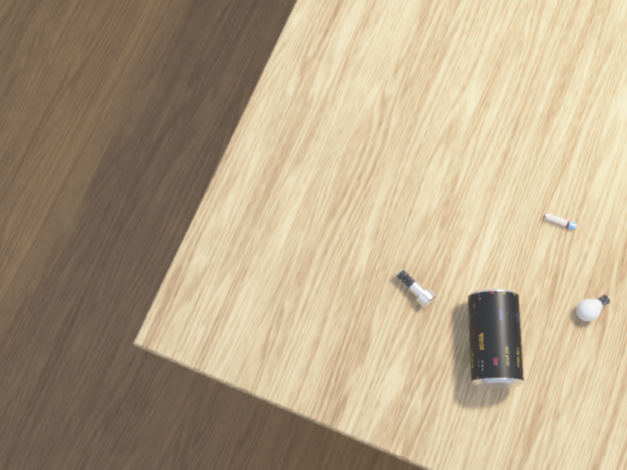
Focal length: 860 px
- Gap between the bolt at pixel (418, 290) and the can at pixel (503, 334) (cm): 4.2cm
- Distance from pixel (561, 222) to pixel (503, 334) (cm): 20.5cm
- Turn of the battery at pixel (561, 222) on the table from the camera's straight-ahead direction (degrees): 71°
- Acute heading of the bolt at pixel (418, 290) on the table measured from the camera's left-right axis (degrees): 45°
